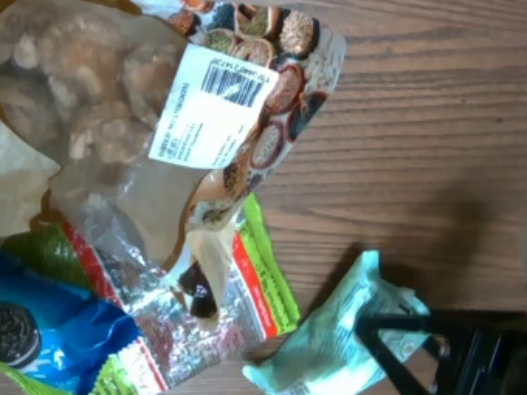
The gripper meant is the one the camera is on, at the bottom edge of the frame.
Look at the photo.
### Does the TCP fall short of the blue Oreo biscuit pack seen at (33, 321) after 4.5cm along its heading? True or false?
true

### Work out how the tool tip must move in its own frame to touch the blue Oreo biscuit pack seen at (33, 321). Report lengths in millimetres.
left: 88mm, down: 75mm and forward: 106mm

